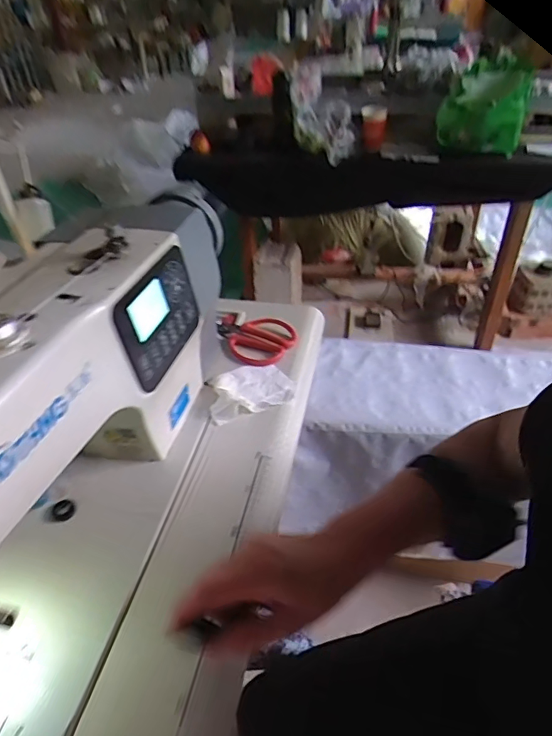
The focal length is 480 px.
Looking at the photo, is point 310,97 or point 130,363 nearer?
point 130,363

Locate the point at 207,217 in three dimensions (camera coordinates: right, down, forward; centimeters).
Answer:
(-9.4, -20.7, 65.8)

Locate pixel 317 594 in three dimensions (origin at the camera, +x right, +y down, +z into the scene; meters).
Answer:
(0.030, 0.167, 0.354)

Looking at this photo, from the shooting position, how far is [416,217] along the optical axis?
1.94 meters

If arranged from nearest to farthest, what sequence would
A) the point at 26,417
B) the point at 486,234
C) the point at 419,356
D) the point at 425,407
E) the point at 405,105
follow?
the point at 26,417 < the point at 425,407 < the point at 419,356 < the point at 405,105 < the point at 486,234

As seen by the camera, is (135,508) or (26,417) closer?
(26,417)

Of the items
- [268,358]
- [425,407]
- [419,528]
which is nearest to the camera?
[419,528]

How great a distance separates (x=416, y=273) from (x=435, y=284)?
10.0 cm

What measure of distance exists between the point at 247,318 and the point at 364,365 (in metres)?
0.33

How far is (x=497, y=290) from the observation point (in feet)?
5.71

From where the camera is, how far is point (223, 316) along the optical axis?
2.691 feet

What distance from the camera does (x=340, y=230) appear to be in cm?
229.4

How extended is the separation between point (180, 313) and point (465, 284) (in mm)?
1747

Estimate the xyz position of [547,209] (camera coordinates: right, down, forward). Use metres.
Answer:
(1.164, -0.680, 2.064)

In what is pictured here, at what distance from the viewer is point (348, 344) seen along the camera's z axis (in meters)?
1.11

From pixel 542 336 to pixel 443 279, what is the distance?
0.44 meters

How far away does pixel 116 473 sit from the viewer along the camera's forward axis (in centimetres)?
56.1

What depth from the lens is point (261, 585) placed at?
34.1 cm

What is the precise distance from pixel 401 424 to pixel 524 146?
92.4 cm

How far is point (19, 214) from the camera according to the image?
2.548 feet

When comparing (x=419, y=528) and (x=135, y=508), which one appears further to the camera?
(x=135, y=508)

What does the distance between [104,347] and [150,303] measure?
81 mm

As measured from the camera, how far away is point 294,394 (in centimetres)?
65.5
